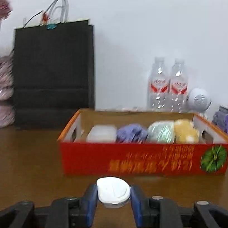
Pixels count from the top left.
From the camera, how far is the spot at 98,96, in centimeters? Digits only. 72.1
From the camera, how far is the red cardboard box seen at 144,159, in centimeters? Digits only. 35.4
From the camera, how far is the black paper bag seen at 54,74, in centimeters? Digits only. 59.0
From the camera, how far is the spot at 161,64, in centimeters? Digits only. 64.9
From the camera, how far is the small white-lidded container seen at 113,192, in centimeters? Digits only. 13.9
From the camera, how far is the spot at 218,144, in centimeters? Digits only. 34.6
